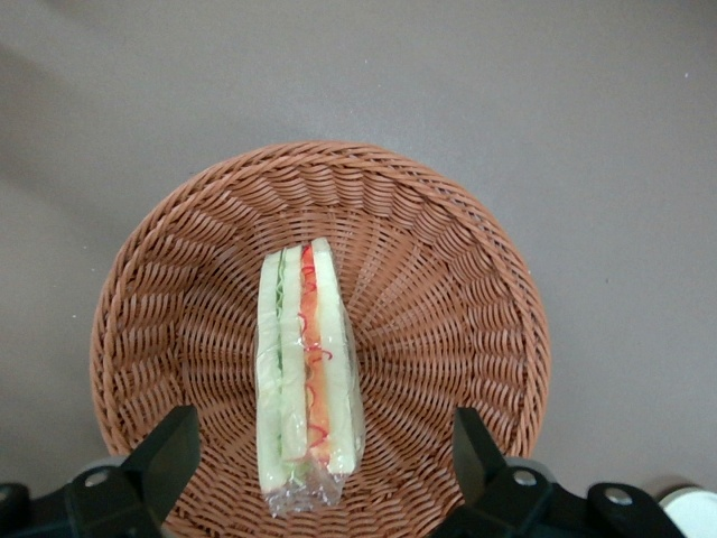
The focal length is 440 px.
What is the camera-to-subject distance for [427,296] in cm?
31.6

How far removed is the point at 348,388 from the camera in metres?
0.231

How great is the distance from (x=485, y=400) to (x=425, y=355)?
0.174 ft

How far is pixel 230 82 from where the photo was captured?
1.020 feet

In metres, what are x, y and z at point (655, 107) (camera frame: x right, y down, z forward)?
(0.219, -0.125, 0.321)

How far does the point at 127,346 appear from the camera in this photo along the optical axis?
28.4 cm

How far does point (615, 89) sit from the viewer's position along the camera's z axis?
31.9 centimetres

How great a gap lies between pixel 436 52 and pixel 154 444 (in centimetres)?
30.5

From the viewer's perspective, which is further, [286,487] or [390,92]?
[390,92]

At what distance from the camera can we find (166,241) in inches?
10.81

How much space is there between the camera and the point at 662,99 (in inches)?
12.60

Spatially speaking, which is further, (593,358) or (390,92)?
(593,358)

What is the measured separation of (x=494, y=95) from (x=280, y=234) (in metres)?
0.186

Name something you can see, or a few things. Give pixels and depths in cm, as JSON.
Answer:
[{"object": "sandwich", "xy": [305, 370], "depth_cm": 23.0}, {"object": "basket", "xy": [448, 280], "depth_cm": 31.6}]

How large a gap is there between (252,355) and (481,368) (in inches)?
6.59

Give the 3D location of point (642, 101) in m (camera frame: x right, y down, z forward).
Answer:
(0.208, -0.129, 0.320)

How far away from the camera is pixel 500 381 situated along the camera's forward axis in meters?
0.301

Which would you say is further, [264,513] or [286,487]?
[264,513]
